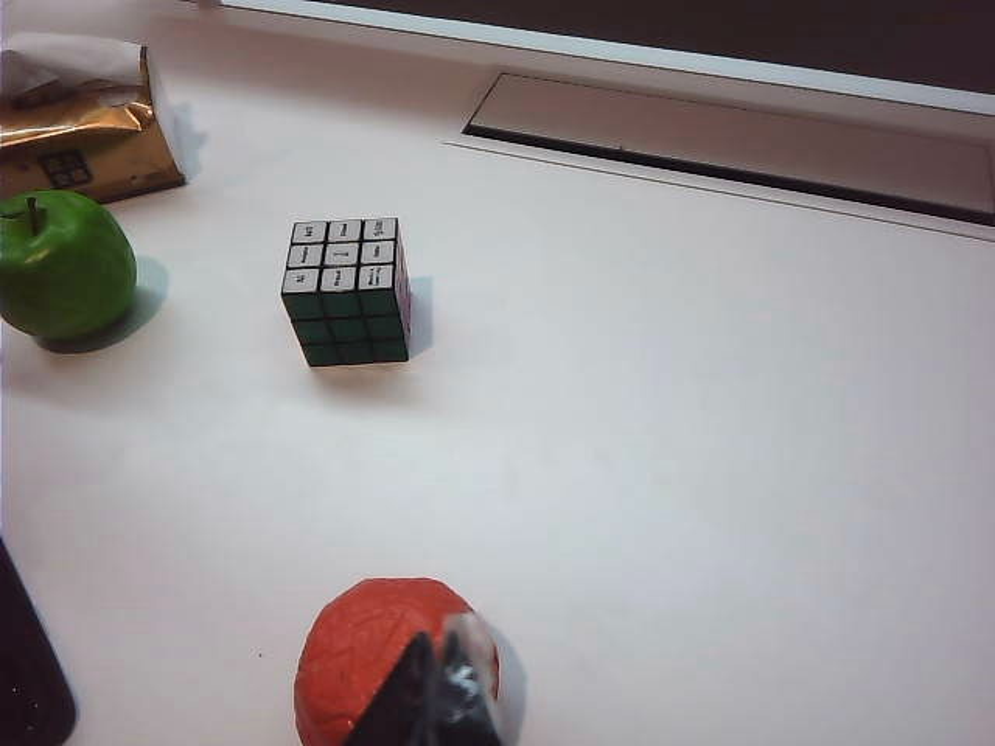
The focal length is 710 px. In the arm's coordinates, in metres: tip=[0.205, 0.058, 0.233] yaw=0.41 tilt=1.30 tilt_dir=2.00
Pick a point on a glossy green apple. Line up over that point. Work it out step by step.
Glossy green apple: at (67, 260)
Going straight down, the gripper lands: below the picture
Error right in the picture ~ -0.233 m
Error up in the picture ~ 0.252 m
Picture right, in the arm's axes = (cos(yaw), sin(yaw)) = (cos(0.41), sin(0.41)) = (0.917, 0.399)
Picture up, in the arm's axes = (-sin(yaw), cos(yaw)) = (-0.399, 0.917)
Move = error right * picture right + error up * picture up = -0.233 * (0.917, 0.399) + 0.252 * (-0.399, 0.917) = (-0.314, 0.138) m
New position = tip + move = (0.205, 0.058) + (-0.314, 0.138) = (-0.109, 0.196) m
Distance to move = sqrt((-0.314)**2 + 0.138**2) = 0.343 m
Lined up before moving (within 0.02 m)? 0.343 >= 0.02, so no
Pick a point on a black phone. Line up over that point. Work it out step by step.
Black phone: at (36, 700)
Going straight down, the gripper lands: below the picture
Error right in the picture ~ -0.187 m
Error up in the picture ~ 0.052 m
Picture right, in the arm's axes = (cos(yaw), sin(yaw)) = (cos(0.41), sin(0.41)) = (0.917, 0.399)
Picture up, in the arm's axes = (-sin(yaw), cos(yaw)) = (-0.399, 0.917)
Move = error right * picture right + error up * picture up = -0.187 * (0.917, 0.399) + 0.052 * (-0.399, 0.917) = (-0.192, -0.027) m
New position = tip + move = (0.205, 0.058) + (-0.192, -0.027) = (0.013, 0.031) m
Distance to move = sqrt((-0.192)**2 + (-0.027)**2) = 0.194 m
Lined up before moving (within 0.02 m)? 0.194 >= 0.02, so no
